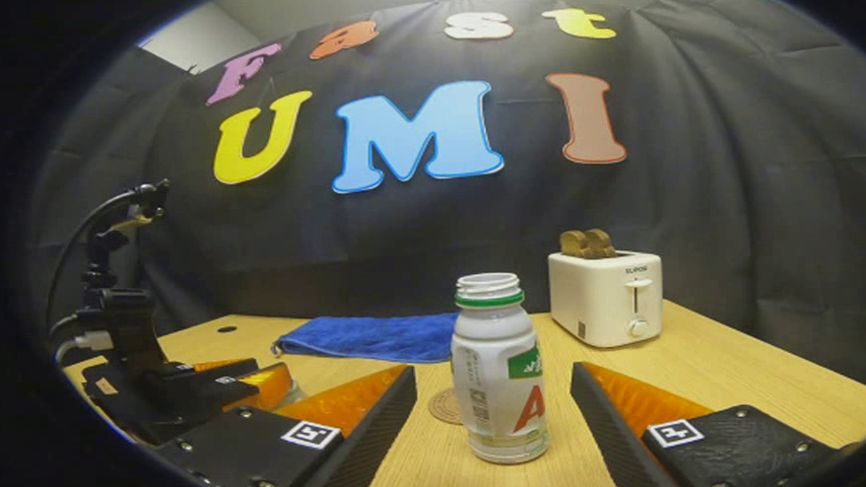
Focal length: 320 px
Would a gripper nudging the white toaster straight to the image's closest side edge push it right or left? right
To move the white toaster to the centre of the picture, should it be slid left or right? left
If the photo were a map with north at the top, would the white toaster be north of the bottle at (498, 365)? yes
